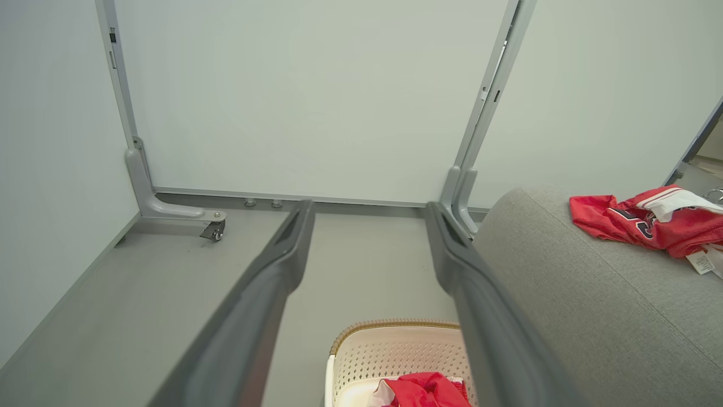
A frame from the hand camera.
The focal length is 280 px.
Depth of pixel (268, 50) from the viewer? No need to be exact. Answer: 681 mm
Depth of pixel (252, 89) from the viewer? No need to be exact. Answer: 721 mm
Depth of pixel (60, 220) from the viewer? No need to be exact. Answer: 458 mm
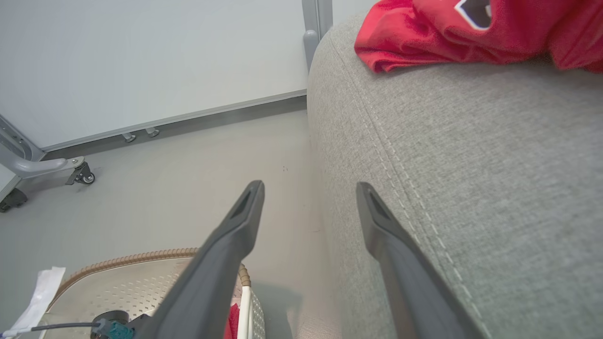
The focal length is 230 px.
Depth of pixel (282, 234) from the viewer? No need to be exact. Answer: 471 mm
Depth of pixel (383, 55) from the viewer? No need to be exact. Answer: 167 mm
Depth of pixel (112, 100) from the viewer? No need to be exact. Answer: 659 mm
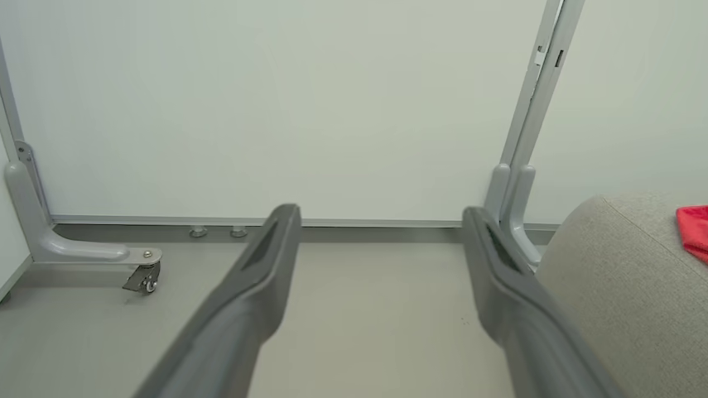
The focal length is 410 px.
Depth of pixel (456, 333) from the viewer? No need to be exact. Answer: 766 mm
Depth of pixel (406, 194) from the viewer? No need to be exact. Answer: 915 mm
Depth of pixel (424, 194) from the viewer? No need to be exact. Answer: 922 mm
